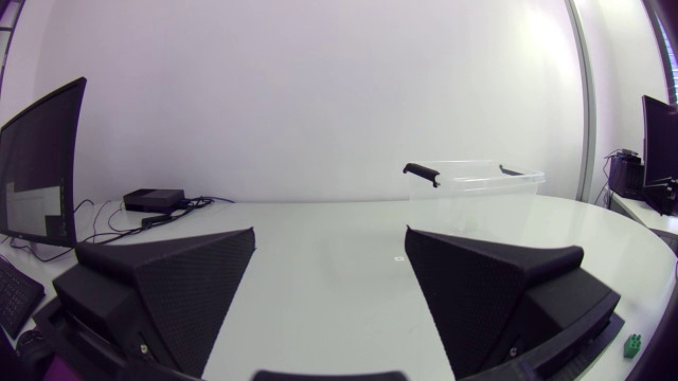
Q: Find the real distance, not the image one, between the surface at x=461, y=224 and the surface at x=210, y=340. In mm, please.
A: They're about 381 mm apart.
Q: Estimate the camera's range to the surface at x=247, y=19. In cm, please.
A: Close to 67.9 cm.
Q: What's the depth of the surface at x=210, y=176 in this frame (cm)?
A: Somewhere near 79.0 cm.
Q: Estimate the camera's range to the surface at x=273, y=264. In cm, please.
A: The camera is 42.9 cm from the surface at x=273, y=264.
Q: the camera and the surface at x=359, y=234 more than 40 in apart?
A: no
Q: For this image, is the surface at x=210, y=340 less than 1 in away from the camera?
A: no
